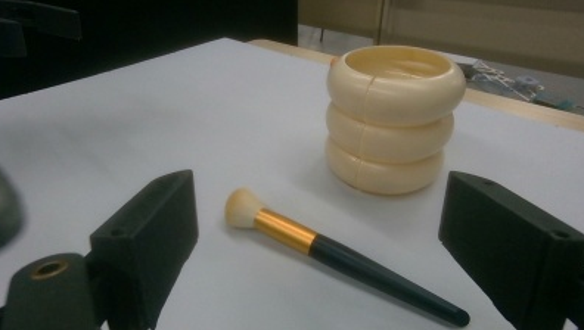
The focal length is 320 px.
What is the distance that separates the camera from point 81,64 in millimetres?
778

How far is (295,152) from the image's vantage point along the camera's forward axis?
1.081 feet

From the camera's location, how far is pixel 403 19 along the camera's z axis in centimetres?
167.0

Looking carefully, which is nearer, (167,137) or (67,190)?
(67,190)

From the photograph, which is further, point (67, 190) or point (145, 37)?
point (145, 37)

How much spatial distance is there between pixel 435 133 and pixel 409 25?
1.671 meters

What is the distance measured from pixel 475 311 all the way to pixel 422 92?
0.140 m

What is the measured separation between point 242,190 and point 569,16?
1.687m

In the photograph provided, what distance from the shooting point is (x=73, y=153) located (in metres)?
0.342

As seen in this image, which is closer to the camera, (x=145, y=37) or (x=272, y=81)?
(x=272, y=81)

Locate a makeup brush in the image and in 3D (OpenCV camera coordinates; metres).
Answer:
(331, 249), at (0.025, 0.055, 0.209)

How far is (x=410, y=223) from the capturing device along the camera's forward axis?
0.247 meters

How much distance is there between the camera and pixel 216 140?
1.163ft

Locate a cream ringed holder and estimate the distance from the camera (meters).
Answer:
(394,117), 0.223 meters

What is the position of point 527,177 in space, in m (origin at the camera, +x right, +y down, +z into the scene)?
(0.210, 0.011, 0.287)

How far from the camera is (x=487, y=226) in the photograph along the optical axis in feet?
0.267

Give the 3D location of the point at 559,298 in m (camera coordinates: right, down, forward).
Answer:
(0.057, 0.028, 0.068)

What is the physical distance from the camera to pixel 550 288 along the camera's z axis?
2.66 inches

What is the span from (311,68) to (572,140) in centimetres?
34.4
